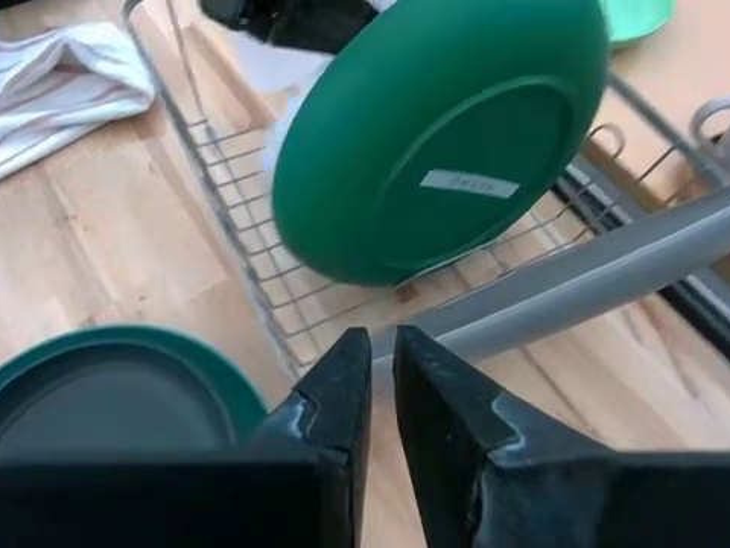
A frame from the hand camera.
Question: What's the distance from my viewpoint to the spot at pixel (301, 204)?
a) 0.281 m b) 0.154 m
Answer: a

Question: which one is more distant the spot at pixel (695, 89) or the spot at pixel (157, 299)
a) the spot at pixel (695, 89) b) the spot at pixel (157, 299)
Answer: a

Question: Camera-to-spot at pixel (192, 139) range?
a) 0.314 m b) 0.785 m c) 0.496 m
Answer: c

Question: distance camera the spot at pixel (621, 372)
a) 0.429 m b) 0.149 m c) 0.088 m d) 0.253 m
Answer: a

